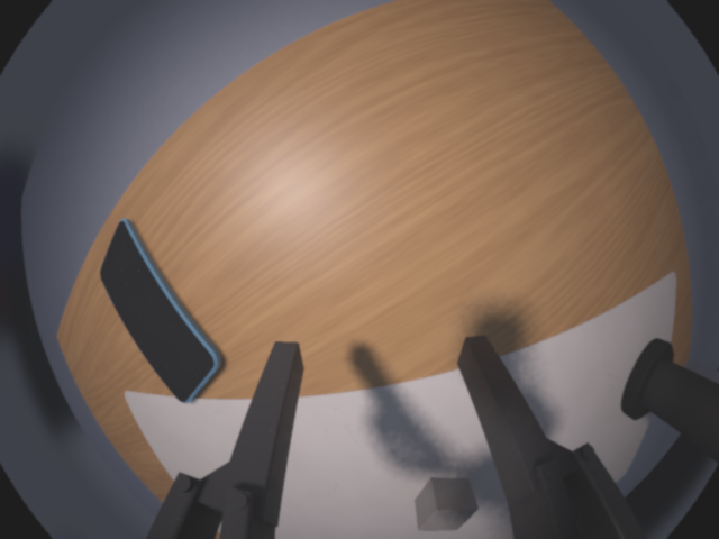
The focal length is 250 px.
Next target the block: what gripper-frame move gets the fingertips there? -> 5.2 centimetres to the right; 13.5 centimetres down; 3.7 centimetres back
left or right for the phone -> left
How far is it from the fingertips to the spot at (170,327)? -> roughly 15.8 centimetres
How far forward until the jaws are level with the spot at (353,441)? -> roughly 1.4 centimetres
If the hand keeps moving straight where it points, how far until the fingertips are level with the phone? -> roughly 5.1 centimetres
